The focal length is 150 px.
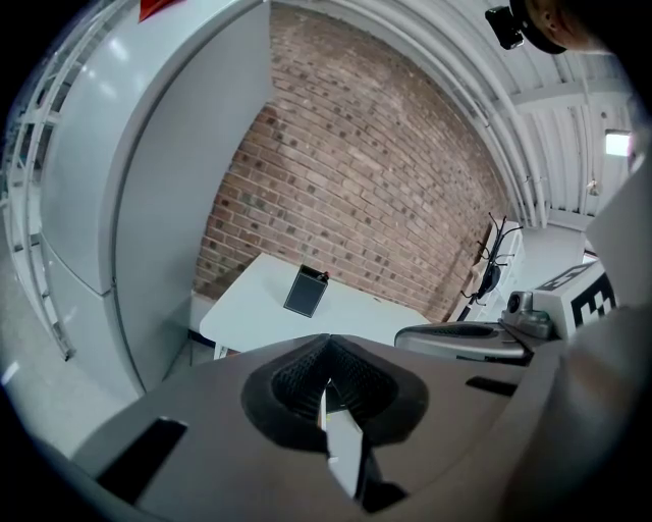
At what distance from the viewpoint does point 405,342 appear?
0.369 feet

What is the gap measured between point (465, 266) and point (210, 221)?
6.785 feet

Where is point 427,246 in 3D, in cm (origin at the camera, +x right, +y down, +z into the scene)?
(74.3, -9.2, 102.9)

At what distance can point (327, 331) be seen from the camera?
41.0 centimetres

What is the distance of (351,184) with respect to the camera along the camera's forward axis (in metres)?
0.79

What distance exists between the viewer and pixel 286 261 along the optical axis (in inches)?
32.62

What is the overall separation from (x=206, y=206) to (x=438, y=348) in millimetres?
824

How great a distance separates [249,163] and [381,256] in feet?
3.01

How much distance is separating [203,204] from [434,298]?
5.734ft

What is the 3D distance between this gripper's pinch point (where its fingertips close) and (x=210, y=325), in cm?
27.3

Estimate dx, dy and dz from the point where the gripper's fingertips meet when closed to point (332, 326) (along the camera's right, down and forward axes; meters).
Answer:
(0.008, 0.155, 0.337)

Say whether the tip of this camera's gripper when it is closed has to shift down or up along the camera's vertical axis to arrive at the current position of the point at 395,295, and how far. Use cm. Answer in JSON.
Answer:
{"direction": "down", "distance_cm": 22.0}

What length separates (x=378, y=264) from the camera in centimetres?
96.8

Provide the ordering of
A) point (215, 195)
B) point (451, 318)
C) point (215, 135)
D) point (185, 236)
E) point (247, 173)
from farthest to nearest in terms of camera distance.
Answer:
point (451, 318)
point (247, 173)
point (215, 195)
point (185, 236)
point (215, 135)

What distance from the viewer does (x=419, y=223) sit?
3.150 ft

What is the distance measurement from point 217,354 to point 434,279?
1.45 m

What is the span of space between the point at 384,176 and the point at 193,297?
1327 millimetres

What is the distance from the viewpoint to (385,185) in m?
0.83

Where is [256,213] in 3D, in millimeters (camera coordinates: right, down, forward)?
(-360, -228, 723)

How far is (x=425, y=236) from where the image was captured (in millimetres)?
1001

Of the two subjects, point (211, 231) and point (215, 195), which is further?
point (211, 231)

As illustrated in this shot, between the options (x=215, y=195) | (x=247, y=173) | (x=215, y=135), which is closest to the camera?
(x=215, y=135)

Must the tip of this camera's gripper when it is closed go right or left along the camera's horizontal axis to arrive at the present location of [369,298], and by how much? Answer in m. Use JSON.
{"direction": "right", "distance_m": 0.248}

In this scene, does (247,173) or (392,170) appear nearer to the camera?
(247,173)

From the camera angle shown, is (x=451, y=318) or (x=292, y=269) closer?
(x=292, y=269)

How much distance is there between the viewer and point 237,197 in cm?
67.8

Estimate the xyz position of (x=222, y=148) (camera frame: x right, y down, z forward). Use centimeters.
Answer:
(-40.5, -42.7, 45.2)
